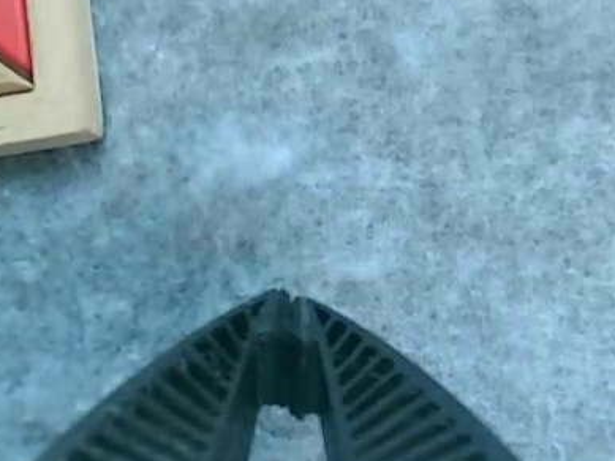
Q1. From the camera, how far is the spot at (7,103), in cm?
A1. 13.5 cm

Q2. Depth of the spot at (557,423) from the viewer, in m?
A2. 0.132 m

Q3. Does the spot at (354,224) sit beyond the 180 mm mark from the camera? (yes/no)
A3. No

